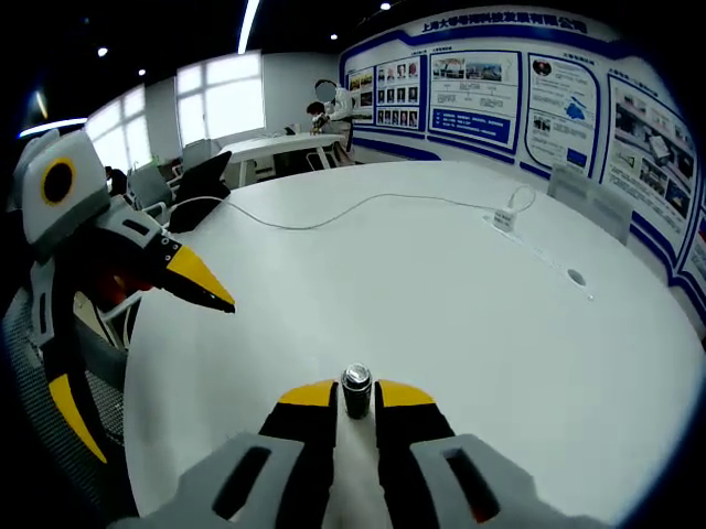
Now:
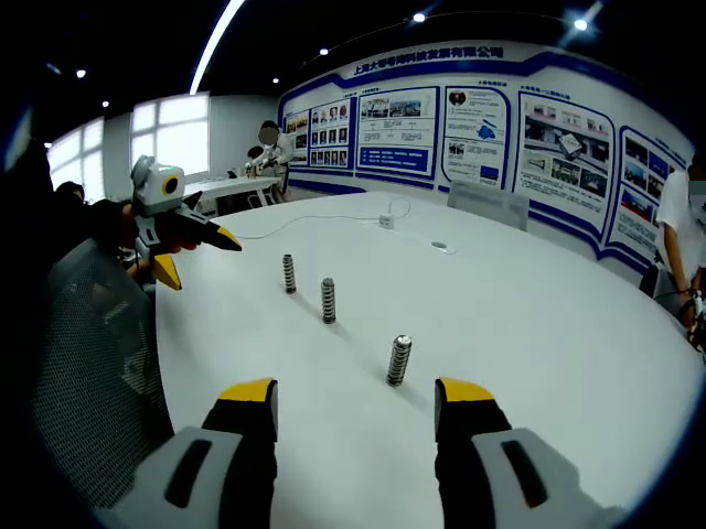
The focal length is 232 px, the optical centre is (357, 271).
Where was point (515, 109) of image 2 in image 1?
[605, 93]
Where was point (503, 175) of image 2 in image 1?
[591, 164]
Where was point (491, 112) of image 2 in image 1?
[580, 90]
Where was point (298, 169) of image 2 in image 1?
[363, 127]
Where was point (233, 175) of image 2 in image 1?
[291, 132]
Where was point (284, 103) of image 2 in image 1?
[345, 59]
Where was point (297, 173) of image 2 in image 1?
[362, 132]
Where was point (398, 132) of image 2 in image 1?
[476, 97]
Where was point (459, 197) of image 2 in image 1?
[559, 187]
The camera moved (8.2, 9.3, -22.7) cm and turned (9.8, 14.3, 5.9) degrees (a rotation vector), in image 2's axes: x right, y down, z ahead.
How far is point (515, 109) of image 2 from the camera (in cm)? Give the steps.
In image 1: (605, 93)
Lens distortion: too large to triangulate
Depth: about 131.2 cm
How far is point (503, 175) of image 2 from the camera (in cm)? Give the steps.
In image 1: (591, 164)
Lens distortion: too large to triangulate
Depth: about 168.3 cm
